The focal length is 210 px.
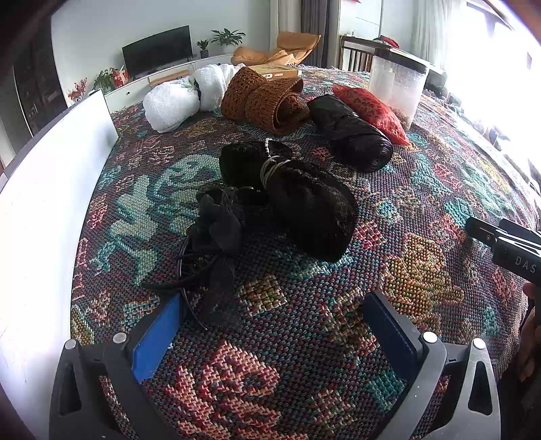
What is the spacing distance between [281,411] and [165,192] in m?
0.183

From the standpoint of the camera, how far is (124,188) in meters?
0.173

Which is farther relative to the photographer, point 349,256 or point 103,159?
point 103,159

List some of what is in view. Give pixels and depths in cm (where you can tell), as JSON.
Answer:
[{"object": "black bag roll", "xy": [352, 135], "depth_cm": 16.4}, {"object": "black bow headband", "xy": [213, 250], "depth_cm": 11.4}, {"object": "white board", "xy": [37, 210]}, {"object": "brown knit roll", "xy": [267, 102], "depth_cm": 18.4}, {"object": "red mesh pouch", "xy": [369, 108]}]

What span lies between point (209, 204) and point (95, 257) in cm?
11.6

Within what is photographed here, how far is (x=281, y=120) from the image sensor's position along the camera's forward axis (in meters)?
0.206

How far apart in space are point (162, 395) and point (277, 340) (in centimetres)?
7.4

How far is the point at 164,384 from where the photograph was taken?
0.079 meters

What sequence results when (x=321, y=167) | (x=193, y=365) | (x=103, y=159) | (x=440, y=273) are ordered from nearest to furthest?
(x=193, y=365) < (x=440, y=273) < (x=321, y=167) < (x=103, y=159)

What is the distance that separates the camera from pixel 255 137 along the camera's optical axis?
213 millimetres

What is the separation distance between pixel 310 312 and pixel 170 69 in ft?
9.342

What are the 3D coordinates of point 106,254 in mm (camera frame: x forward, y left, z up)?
(127, 134, -18)

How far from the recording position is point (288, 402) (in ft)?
0.255

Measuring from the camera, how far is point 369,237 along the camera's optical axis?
0.135 m

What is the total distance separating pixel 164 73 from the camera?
1696 mm

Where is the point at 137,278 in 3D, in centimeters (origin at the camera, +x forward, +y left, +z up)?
(11.6, 9.1, -3.1)

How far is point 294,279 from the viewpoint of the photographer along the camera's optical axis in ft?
0.391
